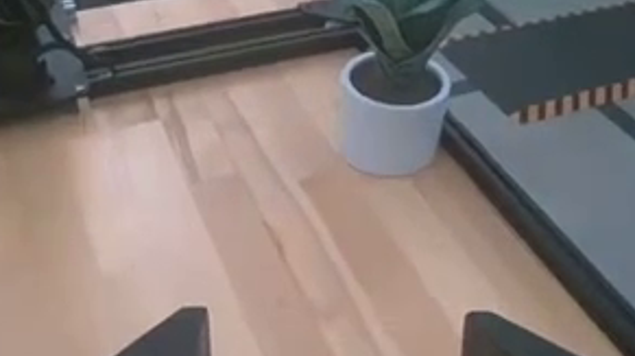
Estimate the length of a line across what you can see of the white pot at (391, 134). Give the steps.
True size ≈ 9.0 cm
Opposite edges: (341, 114), (444, 114)
Apparent size = 444 - 341 = 103 px
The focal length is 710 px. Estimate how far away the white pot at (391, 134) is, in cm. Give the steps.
Depth = focal length · true size / apparent size = 710 · 9.0 / 103 = 62.0 cm
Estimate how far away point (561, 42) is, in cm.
255.3
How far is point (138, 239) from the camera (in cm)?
59.2
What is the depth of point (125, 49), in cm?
77.6
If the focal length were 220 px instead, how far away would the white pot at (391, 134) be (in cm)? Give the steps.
Depth = focal length · true size / apparent size = 220 · 9.0 / 103 = 19.2 cm
